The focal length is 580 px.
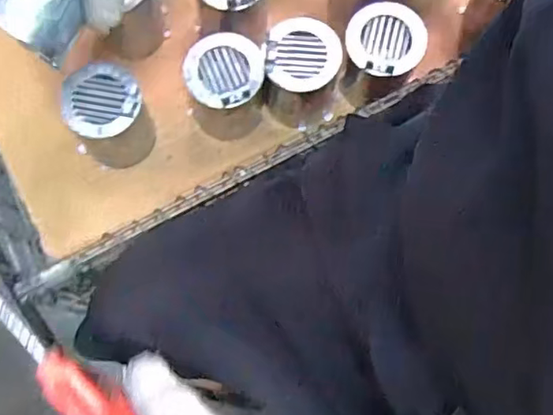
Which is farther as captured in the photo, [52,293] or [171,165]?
[171,165]

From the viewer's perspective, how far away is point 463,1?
0.790 metres

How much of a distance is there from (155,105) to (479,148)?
19.92 inches

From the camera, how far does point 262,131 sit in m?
0.754

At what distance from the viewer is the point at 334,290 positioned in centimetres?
46.6

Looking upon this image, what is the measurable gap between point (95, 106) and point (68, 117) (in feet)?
0.102

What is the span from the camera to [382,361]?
411mm

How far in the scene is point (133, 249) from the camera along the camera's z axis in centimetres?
61.3

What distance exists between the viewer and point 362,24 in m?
0.662

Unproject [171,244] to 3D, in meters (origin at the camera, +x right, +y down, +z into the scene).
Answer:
(-0.108, 0.039, 0.601)

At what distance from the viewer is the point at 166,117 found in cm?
73.9

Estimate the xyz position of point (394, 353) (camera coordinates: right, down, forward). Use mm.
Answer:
(80, 99, 398)

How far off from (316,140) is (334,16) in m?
0.219

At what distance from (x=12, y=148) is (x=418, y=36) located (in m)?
0.518

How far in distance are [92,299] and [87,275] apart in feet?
0.084

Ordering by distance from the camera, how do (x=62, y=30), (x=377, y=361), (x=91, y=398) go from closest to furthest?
(x=91, y=398) < (x=377, y=361) < (x=62, y=30)

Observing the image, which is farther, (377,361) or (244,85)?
(244,85)

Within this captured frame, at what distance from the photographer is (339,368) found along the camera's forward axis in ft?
1.597

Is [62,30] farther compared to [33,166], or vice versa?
[33,166]

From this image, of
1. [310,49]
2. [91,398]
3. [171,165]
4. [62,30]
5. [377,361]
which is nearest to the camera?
[91,398]

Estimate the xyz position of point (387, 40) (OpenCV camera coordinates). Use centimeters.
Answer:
(12.4, -18.7, 65.7)

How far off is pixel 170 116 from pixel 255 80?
15.1cm

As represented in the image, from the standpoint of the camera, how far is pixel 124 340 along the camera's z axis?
23.65 inches
